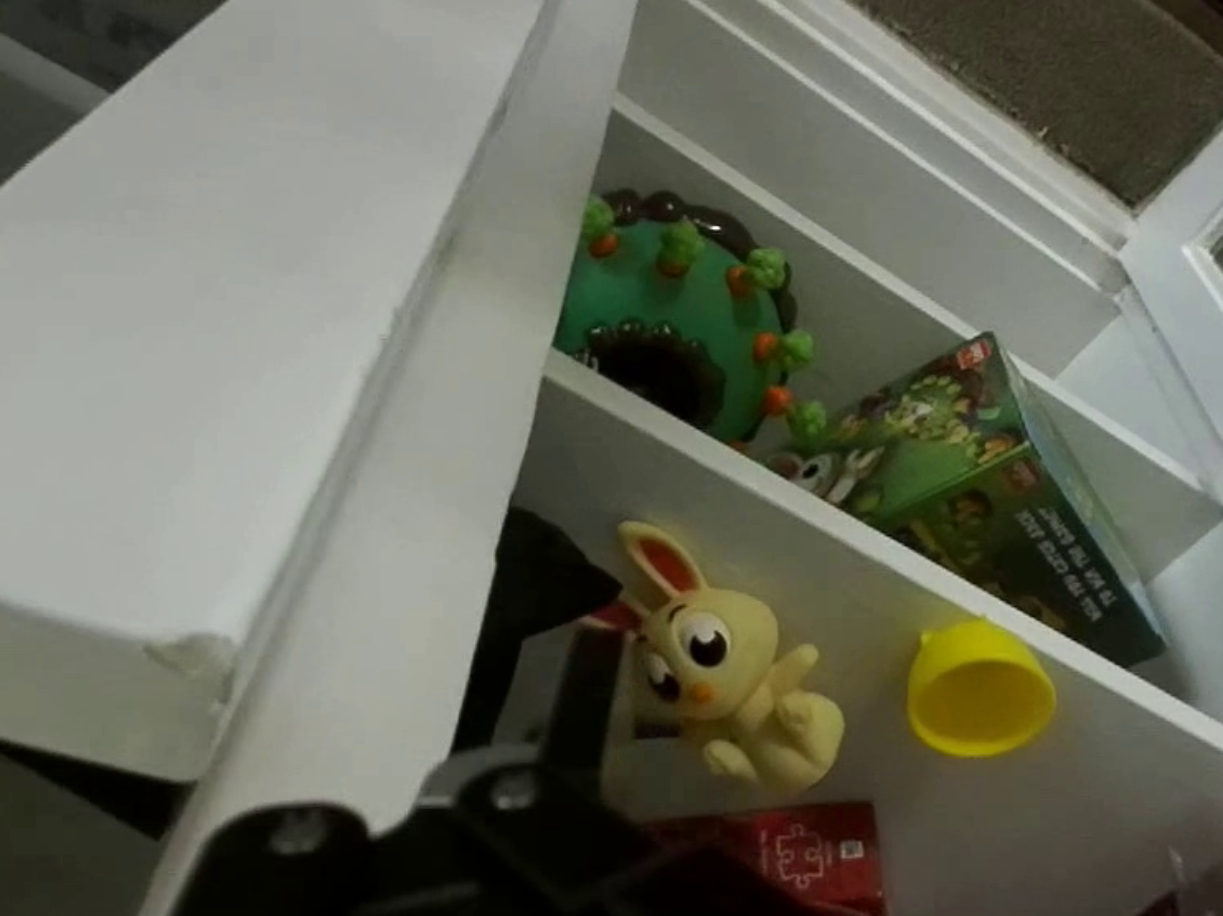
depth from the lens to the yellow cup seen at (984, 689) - 50.2 cm
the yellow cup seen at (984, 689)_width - 6.0 cm
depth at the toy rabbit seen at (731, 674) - 47.2 cm
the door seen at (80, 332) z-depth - 17.0 cm
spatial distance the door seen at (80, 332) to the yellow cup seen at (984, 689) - 39.8 cm
